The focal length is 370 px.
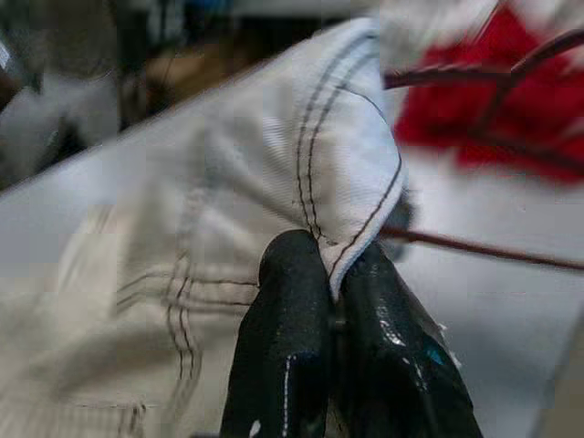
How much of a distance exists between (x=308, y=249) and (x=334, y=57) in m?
0.057

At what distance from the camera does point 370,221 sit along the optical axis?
0.075 metres

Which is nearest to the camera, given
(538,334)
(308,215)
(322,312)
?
(322,312)

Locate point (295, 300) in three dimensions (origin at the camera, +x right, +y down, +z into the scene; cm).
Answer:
(0.0, 1.3, 6.3)

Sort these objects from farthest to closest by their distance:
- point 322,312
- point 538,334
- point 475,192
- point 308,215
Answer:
point 475,192 > point 538,334 > point 308,215 > point 322,312

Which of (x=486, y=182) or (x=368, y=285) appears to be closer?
(x=368, y=285)

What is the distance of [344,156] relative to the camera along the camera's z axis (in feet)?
0.278

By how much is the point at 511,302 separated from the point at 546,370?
0.056 metres

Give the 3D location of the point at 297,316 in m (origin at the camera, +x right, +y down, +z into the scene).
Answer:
(0.001, 0.015, 0.060)

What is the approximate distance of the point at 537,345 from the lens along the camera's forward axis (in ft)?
0.889

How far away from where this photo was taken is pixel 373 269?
0.068m

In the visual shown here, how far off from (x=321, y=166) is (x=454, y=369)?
5.1 cm

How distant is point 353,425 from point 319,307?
0.070 feet

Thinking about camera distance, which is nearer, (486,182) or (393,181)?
(393,181)

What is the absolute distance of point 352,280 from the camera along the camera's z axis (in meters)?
0.068

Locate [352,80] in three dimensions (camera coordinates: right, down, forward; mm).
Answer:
(16, -37, 98)

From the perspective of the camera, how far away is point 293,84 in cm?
10.4

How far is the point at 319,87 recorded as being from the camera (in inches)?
3.88

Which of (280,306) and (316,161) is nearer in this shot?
(280,306)

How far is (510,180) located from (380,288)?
40.9cm

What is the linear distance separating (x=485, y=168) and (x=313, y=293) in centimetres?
42.8

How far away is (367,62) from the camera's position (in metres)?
0.101

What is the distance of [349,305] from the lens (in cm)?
6.6
